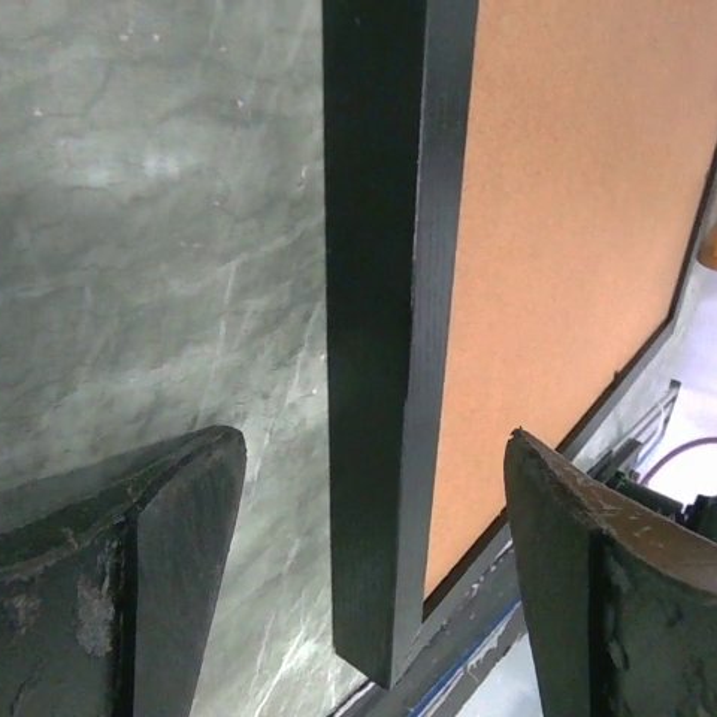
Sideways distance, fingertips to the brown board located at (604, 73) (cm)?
8.3 right

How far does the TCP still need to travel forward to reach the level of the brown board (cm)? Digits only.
15.4

